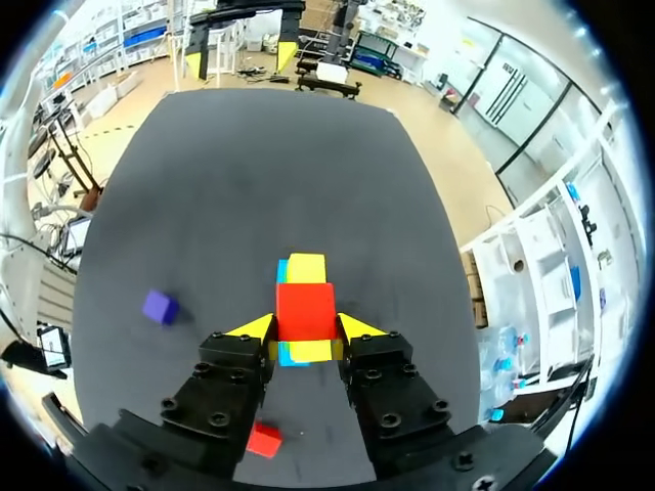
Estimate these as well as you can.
* **the surface at column 266, row 178 → the surface at column 492, row 280 length:** 160.0 centimetres
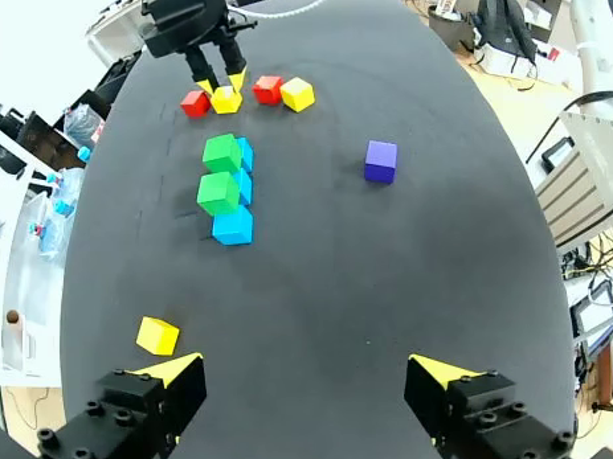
* **the surface at column 131, row 49 → the surface at column 86, row 335 length:** 324.9 centimetres
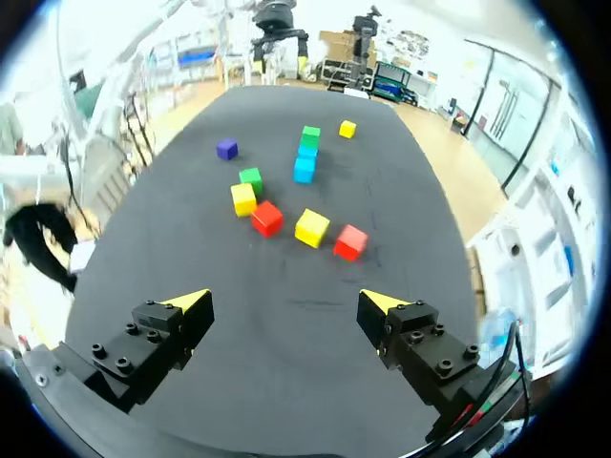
* **the surface at column 435, row 141 → the surface at column 252, row 229 length:** 315.2 centimetres
